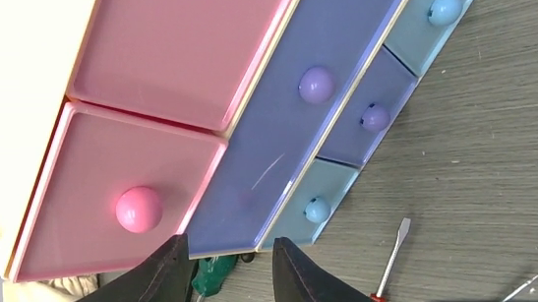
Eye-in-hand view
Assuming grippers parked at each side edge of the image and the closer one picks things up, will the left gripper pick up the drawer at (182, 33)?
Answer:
Yes.
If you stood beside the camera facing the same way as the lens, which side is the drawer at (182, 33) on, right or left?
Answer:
Left.
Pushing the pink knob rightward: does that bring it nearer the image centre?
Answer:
Yes.
